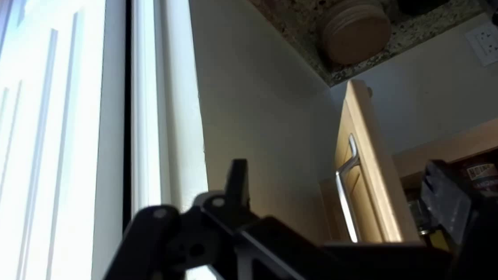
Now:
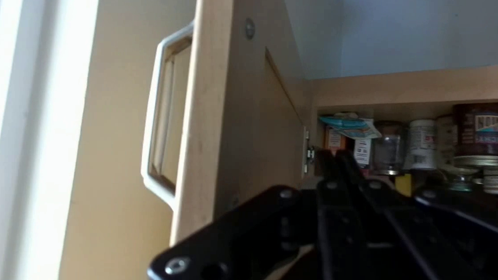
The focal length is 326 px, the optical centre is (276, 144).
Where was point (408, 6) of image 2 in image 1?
[386, 96]
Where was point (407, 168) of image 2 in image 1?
[435, 225]
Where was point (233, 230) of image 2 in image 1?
on the gripper
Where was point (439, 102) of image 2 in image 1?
hidden
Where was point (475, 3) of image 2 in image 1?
[436, 80]
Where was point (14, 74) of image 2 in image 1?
hidden
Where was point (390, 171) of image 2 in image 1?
[423, 231]
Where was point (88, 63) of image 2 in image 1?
hidden
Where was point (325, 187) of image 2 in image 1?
on the gripper
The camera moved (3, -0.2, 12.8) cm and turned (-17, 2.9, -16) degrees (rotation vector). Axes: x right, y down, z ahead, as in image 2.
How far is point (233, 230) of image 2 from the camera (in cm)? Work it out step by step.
Match in image 1: it moves with the camera, so can't triangulate
Estimated depth ≈ 9.9 cm
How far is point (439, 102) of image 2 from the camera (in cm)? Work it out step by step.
Match in image 1: hidden, so can't triangulate
Estimated depth ≈ 40.1 cm
